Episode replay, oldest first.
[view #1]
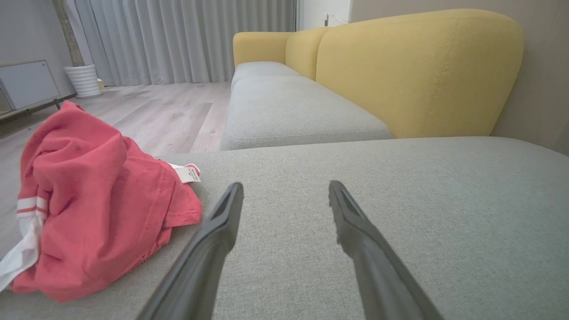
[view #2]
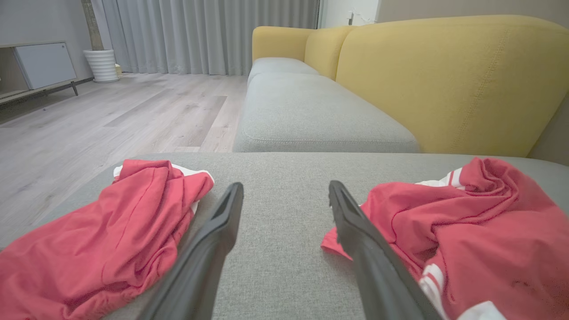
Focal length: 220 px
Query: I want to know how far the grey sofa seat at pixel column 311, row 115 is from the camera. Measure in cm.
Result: 67.8
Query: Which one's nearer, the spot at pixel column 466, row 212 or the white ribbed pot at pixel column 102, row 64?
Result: spot at pixel column 466, row 212
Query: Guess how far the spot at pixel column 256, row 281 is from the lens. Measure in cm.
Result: 20.0
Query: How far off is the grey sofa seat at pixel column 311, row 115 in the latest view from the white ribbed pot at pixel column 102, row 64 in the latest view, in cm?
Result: 321.3
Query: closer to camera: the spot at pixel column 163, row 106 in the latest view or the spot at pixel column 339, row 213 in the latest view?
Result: spot at pixel column 339, row 213 in the latest view
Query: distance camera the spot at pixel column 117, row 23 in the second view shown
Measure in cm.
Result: 299.7
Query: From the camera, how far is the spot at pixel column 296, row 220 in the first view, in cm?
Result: 27.4
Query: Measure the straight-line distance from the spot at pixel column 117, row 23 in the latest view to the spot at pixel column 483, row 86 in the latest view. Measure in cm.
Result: 427.9
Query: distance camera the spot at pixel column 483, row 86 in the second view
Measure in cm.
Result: 52.4
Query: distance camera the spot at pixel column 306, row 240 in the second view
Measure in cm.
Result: 24.0
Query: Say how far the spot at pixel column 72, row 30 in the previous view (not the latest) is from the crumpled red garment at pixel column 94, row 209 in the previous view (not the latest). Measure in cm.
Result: 372.9
